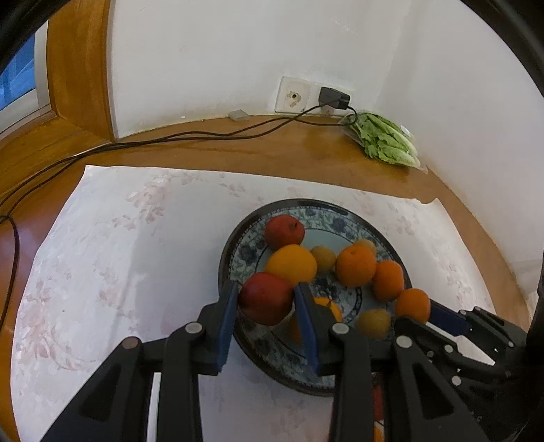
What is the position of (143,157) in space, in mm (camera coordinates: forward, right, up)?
(251, -177, 90)

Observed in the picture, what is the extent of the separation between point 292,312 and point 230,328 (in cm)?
6.7

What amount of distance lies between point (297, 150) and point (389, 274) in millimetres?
255

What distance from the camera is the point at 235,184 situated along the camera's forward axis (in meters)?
0.24

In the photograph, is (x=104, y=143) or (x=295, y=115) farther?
(x=295, y=115)

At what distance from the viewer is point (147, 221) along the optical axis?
0.17 m

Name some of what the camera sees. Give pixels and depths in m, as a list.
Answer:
- red apple (266,297): 0.116 m

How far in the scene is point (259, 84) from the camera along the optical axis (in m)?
0.37

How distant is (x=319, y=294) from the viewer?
0.16m

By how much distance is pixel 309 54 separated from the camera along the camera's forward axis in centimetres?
36.8

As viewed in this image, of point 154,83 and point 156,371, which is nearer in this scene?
point 156,371

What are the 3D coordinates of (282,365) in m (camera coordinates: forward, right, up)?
(0.112, 0.007, -0.090)

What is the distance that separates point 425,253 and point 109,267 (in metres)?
0.35

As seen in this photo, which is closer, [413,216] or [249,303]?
[249,303]

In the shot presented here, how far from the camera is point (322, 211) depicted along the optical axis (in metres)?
0.21

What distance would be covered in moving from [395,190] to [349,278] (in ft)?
0.88

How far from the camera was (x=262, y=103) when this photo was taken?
0.41 m

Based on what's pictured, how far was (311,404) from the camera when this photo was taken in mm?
104
